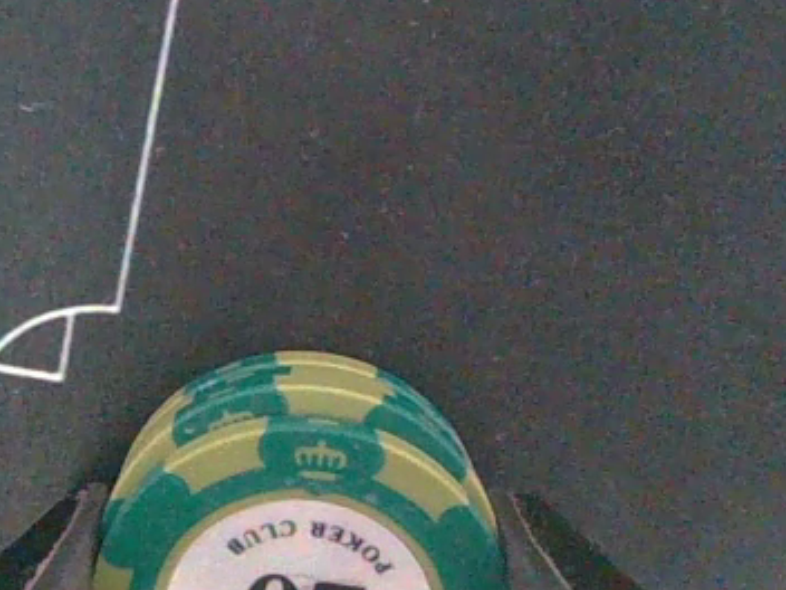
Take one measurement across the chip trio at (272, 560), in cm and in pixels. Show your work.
Physical span ≈ 3.8 cm
Opposite edges: (97, 560), (501, 560)
Span in pixels = 501 - 97 = 404 px
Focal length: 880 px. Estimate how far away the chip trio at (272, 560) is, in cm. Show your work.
Depth = focal length × physical span / span in pixels = 880 × 3.8 / 404 = 8.3 cm
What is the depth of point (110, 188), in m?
0.09
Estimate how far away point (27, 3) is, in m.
0.08
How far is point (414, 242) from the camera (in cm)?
9.1
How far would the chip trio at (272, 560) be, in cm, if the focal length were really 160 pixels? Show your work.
Depth = focal length × physical span / span in pixels = 160 × 3.8 / 404 = 1.5 cm
